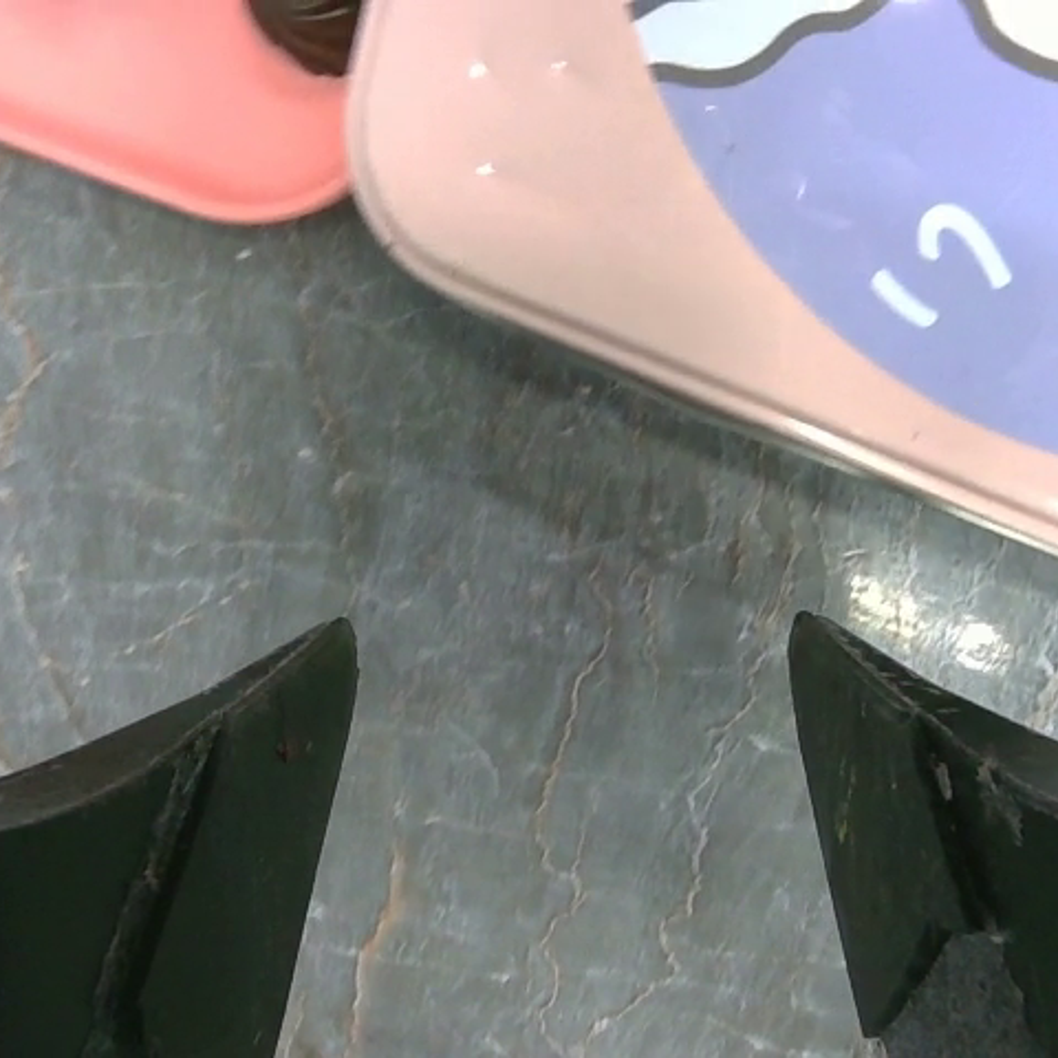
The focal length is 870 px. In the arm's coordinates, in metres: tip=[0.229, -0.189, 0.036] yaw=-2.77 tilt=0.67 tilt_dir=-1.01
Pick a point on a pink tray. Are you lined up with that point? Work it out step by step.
Pink tray: pixel (159, 98)
Going straight down, the gripper lands at: (592, 595)
Offset right in the image ≈ -0.077 m
Offset up in the image ≈ 0.093 m
Image right, in the arm's axes = (cos(yaw), sin(yaw)) = (cos(-2.77), sin(-2.77)) = (-0.932, -0.363)
Image up, in the arm's axes = (-sin(yaw), cos(yaw)) = (0.363, -0.932)
Move = offset right · image right + offset up · image up = -0.077 · (-0.932, -0.363) + 0.093 · (0.363, -0.932) = (0.106, -0.059) m
Goal = tip + move = (0.229, -0.189) + (0.106, -0.059) = (0.335, -0.248) m
Distance to move = √(0.106² + (-0.059)²) = 0.121 m
Lined up (within 0.02 m)? 0.121 ≥ 0.02, so no
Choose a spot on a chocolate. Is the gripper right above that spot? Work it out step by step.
Chocolate: pixel (311, 31)
Going straight down, the gripper lands at: (592, 595)
Offset right in the image ≈ -0.043 m
Offset up in the image ≈ 0.101 m
Image right, in the arm's axes = (cos(yaw), sin(yaw)) = (cos(-2.77), sin(-2.77)) = (-0.932, -0.363)
Image up, in the arm's axes = (-sin(yaw), cos(yaw)) = (0.363, -0.932)
Move = offset right · image right + offset up · image up = -0.043 · (-0.932, -0.363) + 0.101 · (0.363, -0.932) = (0.077, -0.079) m
Goal = tip + move = (0.229, -0.189) + (0.077, -0.079) = (0.306, -0.268) m
Distance to move = √(0.077² + (-0.079)²) = 0.110 m
Lined up (within 0.02 m)? 0.110 ≥ 0.02, so no
